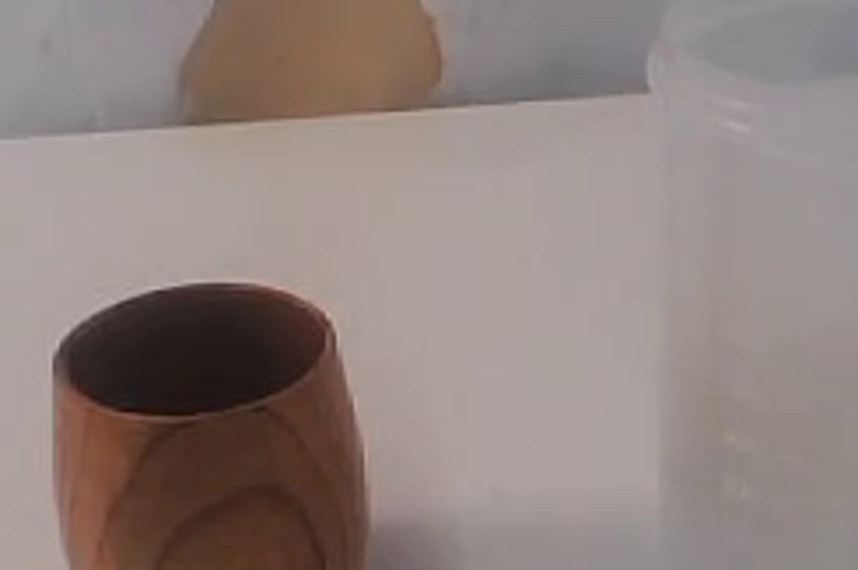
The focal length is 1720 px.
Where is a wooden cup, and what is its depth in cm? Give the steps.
Position in the image: (204, 417)
Edge pixels: (57, 495), (364, 464)
Span in the image = √((364 − 57)² + (495 − 464)²) = 309 px
Physical span ≈ 7.0 cm
Distance = focal length × physical span ÷ span in the image = 1720 × 7.0 ÷ 309 = 39.0 cm
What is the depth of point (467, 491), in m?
0.471
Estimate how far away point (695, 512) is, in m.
0.417
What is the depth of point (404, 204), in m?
0.638
